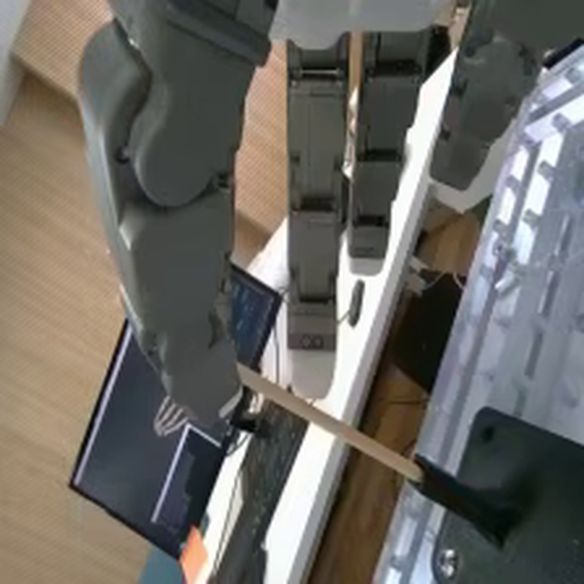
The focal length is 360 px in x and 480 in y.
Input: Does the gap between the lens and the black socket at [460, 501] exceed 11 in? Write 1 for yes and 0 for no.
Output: 0
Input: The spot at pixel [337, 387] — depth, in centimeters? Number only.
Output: 57.1
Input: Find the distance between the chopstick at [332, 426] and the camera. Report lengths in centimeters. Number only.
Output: 15.9
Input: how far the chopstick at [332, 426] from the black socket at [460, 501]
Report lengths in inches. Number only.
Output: 2.3
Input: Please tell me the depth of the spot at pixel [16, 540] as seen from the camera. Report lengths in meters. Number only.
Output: 2.268
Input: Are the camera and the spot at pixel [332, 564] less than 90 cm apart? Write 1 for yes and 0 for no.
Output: 0
